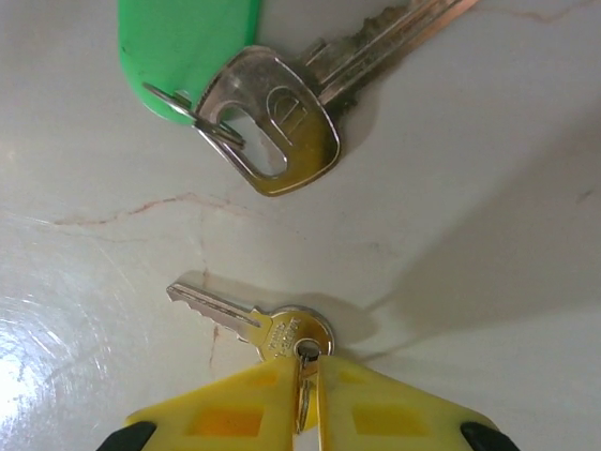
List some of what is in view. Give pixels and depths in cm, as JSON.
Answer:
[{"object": "green-tagged key", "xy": [272, 121], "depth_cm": 7.2}, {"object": "yellow key", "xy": [256, 326], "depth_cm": 9.5}]

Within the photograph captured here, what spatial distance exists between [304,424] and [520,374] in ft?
0.17

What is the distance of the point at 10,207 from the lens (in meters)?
0.10

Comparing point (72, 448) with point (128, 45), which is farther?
point (72, 448)

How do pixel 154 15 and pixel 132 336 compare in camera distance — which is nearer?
pixel 154 15

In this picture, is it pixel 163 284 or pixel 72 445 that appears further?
pixel 72 445

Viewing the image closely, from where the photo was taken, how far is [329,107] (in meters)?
0.07

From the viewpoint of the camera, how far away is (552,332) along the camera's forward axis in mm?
83

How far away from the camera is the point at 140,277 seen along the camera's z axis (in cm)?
9.7

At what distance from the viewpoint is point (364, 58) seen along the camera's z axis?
66 millimetres

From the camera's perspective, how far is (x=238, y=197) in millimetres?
83

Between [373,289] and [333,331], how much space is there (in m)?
0.01

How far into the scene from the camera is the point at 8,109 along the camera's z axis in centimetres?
8.4

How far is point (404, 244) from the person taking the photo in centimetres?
8.0

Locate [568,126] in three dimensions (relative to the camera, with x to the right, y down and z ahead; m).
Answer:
(0.042, -0.016, 0.066)

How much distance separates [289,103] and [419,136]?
2.2 cm

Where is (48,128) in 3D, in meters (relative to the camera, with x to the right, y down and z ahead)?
(-0.050, -0.019, 0.084)

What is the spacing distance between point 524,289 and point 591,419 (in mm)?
39
